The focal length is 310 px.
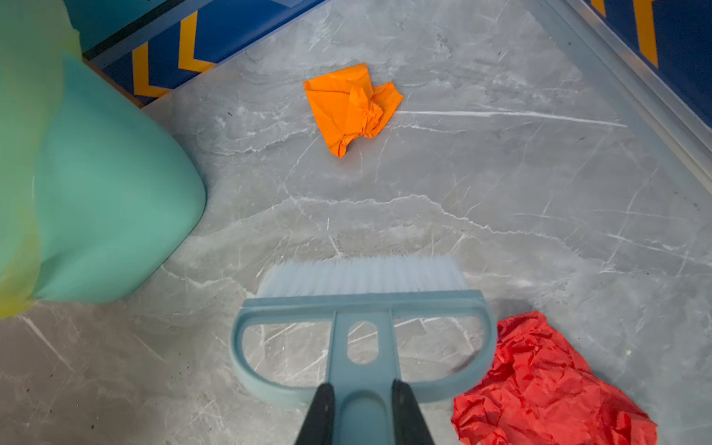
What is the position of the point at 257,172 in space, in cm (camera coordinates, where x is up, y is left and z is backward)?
(5.6, 11.5, -37.3)

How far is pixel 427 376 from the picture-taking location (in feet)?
0.821

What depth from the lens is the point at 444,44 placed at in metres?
0.350

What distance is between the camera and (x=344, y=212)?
0.321 meters

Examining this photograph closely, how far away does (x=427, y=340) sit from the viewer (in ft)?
0.848

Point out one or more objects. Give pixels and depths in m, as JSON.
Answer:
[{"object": "orange scrap", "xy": [352, 106], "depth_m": 0.333}, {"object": "blue brush", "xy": [362, 298], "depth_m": 0.122}, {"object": "teal bin", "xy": [110, 191], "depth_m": 0.276}, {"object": "red scrap", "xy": [551, 414], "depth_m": 0.202}]

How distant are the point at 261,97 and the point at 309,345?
0.976 feet

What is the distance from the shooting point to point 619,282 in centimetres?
23.0

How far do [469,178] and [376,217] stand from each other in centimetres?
9.5

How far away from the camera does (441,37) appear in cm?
35.5

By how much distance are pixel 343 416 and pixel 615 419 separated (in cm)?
20.3

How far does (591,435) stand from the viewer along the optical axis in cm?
19.6

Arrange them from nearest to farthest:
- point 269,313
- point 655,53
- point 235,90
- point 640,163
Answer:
point 269,313 → point 640,163 → point 655,53 → point 235,90

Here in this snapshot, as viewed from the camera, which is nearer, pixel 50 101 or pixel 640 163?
pixel 50 101

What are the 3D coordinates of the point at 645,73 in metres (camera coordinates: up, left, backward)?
(0.144, -0.300, -0.316)

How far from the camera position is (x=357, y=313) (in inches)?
4.69

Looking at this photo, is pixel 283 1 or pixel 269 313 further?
pixel 283 1

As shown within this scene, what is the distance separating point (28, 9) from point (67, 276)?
202mm
